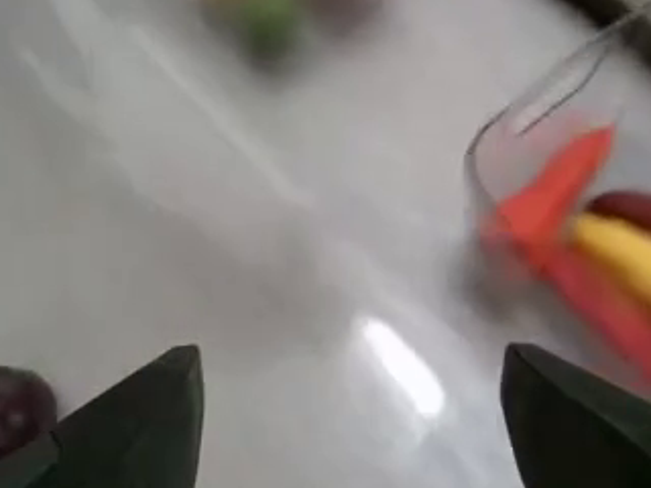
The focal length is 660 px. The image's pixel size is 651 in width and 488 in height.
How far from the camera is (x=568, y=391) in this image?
0.285 ft

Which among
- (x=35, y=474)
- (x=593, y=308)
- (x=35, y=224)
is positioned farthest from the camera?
(x=35, y=224)

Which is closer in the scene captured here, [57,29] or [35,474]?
[35,474]

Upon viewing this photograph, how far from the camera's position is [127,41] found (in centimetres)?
50.2

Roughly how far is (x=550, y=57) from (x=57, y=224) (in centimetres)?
36.3

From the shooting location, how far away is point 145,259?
42.7cm

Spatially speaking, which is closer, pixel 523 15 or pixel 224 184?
pixel 224 184

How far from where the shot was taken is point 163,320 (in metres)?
0.409

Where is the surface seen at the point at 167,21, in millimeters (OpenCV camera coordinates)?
(-123, -172, 508)

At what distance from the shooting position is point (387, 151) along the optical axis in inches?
17.80

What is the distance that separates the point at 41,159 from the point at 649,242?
399 mm

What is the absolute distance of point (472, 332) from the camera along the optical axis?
399 millimetres

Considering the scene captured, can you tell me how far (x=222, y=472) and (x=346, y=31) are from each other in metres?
0.324

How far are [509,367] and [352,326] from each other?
29.9 cm

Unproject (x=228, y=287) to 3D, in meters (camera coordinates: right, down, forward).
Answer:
(-0.062, 0.028, 0.417)

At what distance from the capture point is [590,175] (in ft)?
1.320

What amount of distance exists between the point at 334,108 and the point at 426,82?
0.223 ft

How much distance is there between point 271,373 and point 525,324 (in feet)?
0.509

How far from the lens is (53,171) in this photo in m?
0.458

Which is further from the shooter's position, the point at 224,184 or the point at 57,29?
the point at 57,29

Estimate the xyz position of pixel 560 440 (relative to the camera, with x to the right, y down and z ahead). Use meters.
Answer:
(0.031, 0.026, 0.088)

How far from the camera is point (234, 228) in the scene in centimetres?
43.3

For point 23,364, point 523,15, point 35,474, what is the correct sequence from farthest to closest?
point 523,15 > point 23,364 > point 35,474
